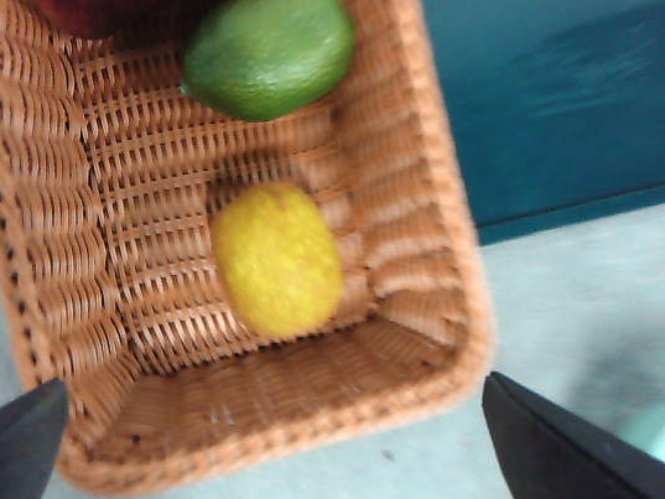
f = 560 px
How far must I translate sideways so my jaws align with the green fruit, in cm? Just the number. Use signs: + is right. -0.5
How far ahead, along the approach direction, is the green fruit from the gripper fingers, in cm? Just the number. 15.2
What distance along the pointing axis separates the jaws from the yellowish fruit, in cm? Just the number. 11.8
